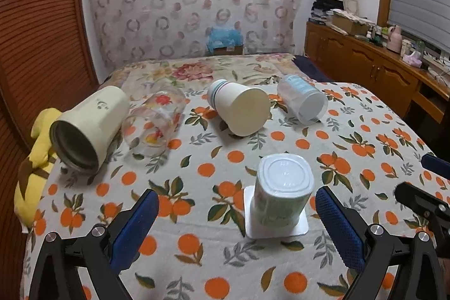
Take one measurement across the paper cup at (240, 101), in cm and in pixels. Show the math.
Real size ≈ 6.2 cm
Edge pixels: (221, 117), (258, 88)
Apparent size = √((258 − 221)² + (117 − 88)²) = 47 px
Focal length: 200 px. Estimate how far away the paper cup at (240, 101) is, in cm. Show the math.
Distance = focal length × real size ÷ apparent size = 200 × 6.2 ÷ 47 = 26.4 cm
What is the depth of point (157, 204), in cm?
10.7
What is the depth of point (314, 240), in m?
0.159
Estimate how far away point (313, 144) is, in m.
0.265
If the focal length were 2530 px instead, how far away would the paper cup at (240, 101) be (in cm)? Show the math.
Distance = focal length × real size ÷ apparent size = 2530 × 6.2 ÷ 47 = 333.7 cm
